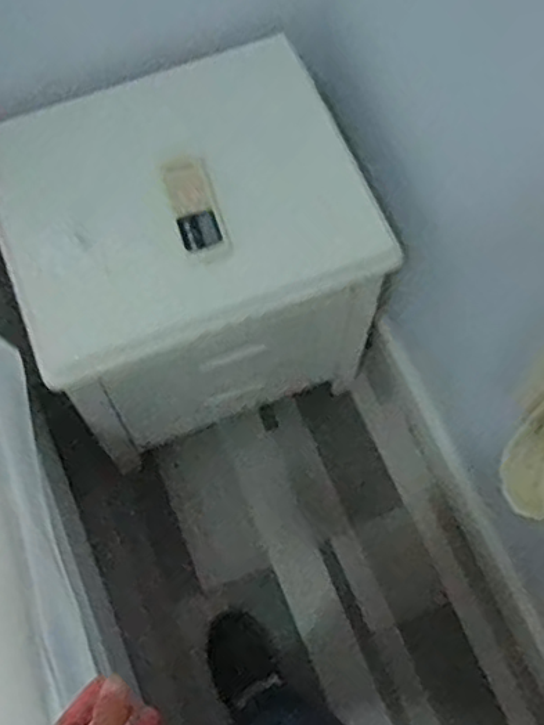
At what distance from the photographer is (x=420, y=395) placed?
1.332 metres

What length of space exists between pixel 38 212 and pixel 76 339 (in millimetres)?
161

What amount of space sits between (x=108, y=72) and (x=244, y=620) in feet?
2.781

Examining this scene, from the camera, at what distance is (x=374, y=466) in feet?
4.666

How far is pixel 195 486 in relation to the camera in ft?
4.468

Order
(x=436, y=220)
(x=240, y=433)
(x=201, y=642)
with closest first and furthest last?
(x=436, y=220) → (x=201, y=642) → (x=240, y=433)

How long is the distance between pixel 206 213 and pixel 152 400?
38.3 cm

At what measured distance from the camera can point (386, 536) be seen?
1.381m

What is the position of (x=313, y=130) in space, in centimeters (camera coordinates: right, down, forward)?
(5.2, -29.3, 100.0)

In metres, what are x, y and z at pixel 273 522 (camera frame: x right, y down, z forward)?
(0.002, 0.284, 1.365)

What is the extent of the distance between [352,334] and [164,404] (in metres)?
0.377

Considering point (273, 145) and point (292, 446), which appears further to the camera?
point (292, 446)

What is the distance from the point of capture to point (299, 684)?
1229 mm

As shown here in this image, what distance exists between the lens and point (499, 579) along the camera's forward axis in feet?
4.337

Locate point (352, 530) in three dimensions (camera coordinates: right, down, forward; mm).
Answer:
(144, 302, 1381)

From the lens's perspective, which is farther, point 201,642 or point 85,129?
point 201,642

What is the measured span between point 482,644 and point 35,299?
0.940 meters

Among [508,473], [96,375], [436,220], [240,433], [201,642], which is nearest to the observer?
[508,473]

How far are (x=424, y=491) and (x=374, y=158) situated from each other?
604mm

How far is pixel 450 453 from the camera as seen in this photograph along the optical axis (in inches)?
51.19

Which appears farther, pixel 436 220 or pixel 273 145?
pixel 436 220

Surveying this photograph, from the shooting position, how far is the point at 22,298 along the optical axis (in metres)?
0.915

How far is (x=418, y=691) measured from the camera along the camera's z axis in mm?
1266
